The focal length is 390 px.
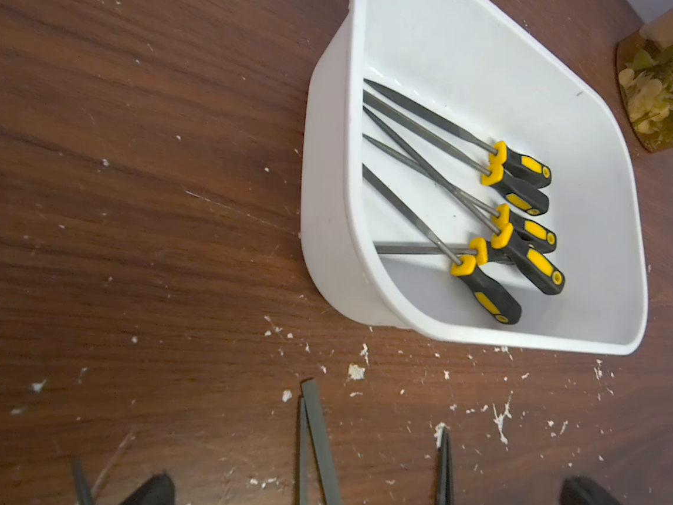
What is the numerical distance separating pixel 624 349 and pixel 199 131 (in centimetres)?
25.9

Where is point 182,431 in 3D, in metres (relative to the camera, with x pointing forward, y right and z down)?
(0.155, -0.059, 0.065)

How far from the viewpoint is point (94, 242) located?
15.2 cm

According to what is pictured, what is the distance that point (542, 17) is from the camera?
0.380m

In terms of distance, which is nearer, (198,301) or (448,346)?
(198,301)

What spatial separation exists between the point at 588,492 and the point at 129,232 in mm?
163

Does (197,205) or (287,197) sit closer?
(197,205)

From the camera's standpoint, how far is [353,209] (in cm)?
13.5

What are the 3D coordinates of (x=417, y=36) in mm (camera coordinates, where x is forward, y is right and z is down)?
(212, 44, -109)

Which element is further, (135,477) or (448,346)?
(448,346)

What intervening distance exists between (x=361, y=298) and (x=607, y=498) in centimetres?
9.8

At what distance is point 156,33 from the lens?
178mm

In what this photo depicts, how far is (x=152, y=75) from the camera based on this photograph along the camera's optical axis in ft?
0.570

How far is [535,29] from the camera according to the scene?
0.369m

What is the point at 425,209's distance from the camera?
0.246 meters

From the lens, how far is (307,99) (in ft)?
0.702

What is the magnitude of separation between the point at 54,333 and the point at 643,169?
59.6cm

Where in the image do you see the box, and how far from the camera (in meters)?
(440, 154), 0.260 meters
